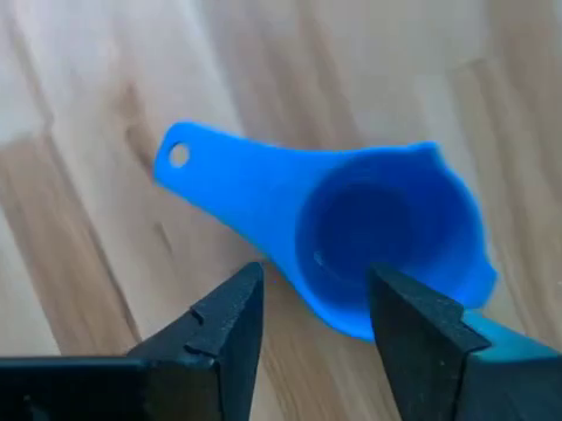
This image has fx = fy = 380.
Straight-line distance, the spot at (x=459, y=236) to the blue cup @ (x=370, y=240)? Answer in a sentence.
The distance separating the spot at (x=459, y=236) and the blue cup @ (x=370, y=240) is roughly 0.046 meters.
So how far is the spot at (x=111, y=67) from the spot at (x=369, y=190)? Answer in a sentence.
The actual distance between the spot at (x=111, y=67) and the spot at (x=369, y=190) is close to 0.145 meters.
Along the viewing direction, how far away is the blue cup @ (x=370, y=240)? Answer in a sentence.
The distance between the lens and the blue cup @ (x=370, y=240) is 0.193 meters.
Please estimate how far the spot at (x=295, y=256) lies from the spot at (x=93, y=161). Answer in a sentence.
The Euclidean distance from the spot at (x=295, y=256) to the spot at (x=93, y=161) measures 0.120 meters.
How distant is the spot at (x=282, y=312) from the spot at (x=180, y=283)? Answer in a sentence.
Measured point to point, the spot at (x=180, y=283) and the spot at (x=282, y=312) are 0.056 meters apart.
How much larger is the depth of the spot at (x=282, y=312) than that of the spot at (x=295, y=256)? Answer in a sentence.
The spot at (x=282, y=312) sits deeper in the scene than the spot at (x=295, y=256), by 0.046 meters.
